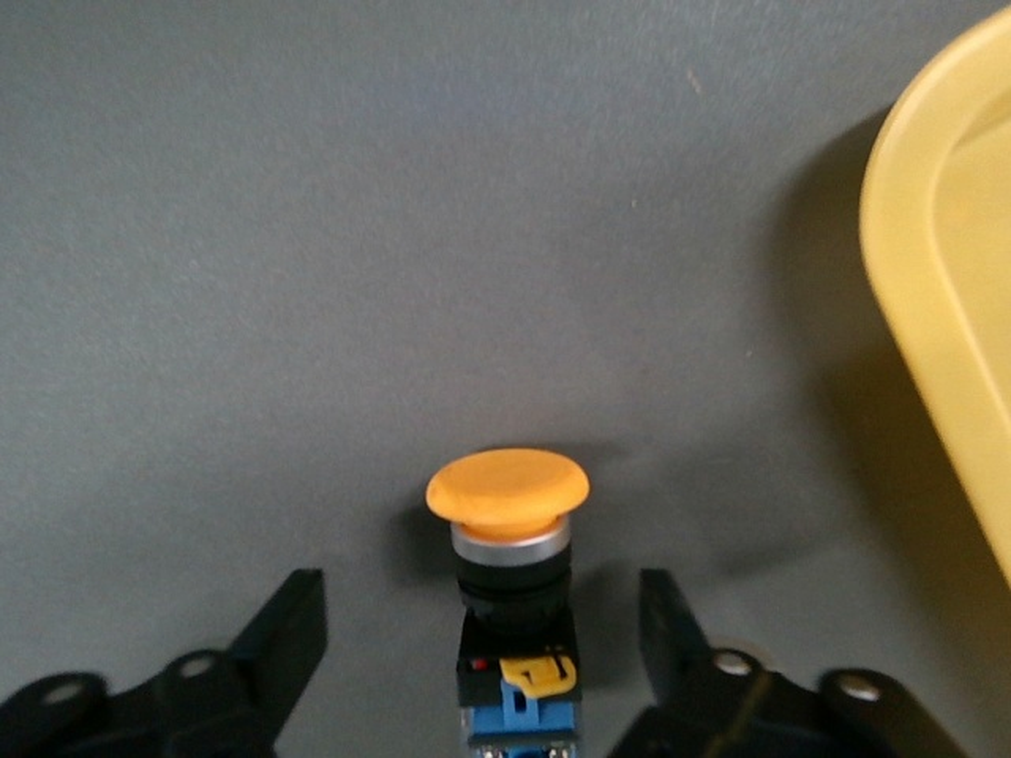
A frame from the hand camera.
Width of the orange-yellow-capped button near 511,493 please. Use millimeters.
39 millimeters.
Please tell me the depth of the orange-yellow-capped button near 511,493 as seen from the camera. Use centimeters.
14.1 centimeters.
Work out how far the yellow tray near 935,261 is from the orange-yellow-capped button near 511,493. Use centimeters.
10.2 centimeters.
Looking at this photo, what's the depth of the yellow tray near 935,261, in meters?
0.124 meters.
